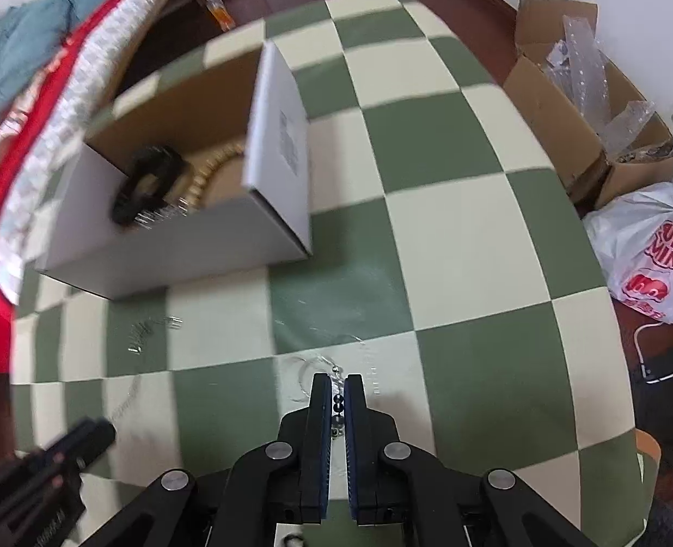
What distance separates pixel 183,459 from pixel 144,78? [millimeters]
1782 mm
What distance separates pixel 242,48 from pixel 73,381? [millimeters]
376 mm
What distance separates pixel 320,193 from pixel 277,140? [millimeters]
53 mm
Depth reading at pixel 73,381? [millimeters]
216 mm
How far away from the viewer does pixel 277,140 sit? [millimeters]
159 mm
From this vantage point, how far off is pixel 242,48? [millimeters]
304 mm
